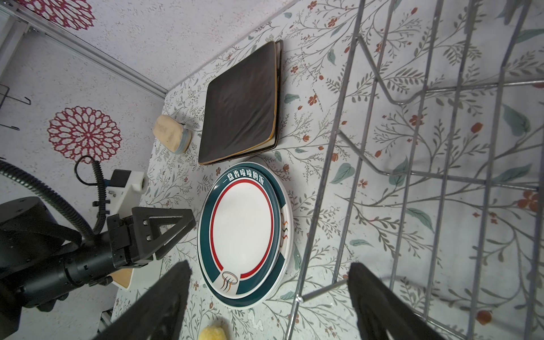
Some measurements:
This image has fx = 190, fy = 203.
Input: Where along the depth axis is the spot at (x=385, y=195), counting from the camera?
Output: 8.4 inches
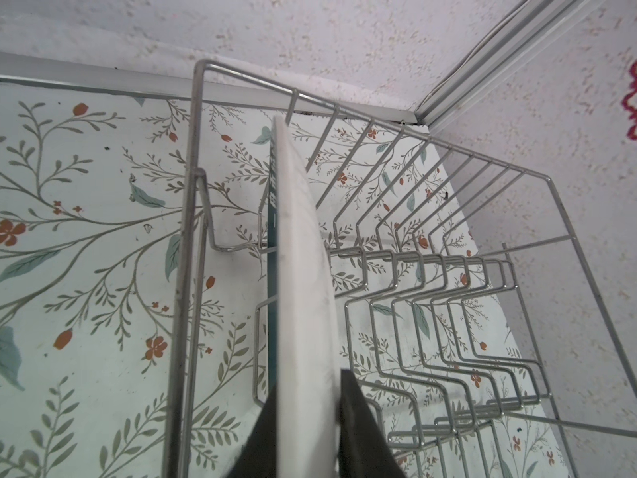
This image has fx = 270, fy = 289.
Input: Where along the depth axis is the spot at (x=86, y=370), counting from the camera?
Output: 6.1 inches
